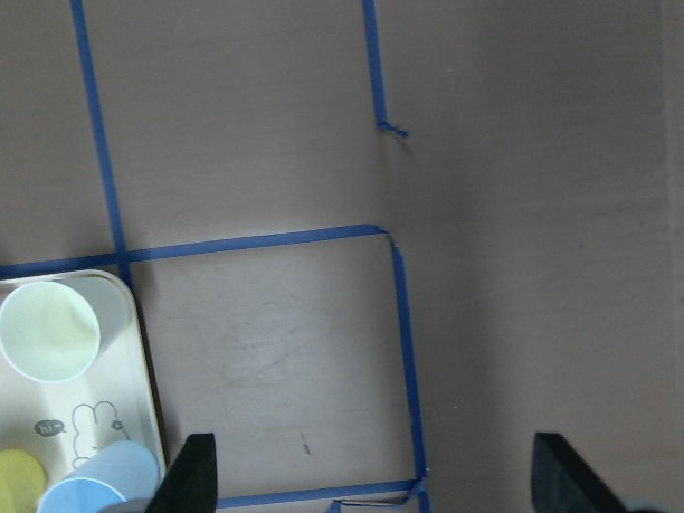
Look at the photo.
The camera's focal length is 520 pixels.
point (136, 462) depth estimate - 17 inches
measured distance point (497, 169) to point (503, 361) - 7 inches
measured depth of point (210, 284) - 18 inches
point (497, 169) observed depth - 17 inches
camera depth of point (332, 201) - 17 inches
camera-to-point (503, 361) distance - 18 inches
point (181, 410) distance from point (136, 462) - 2 inches
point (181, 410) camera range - 19 inches
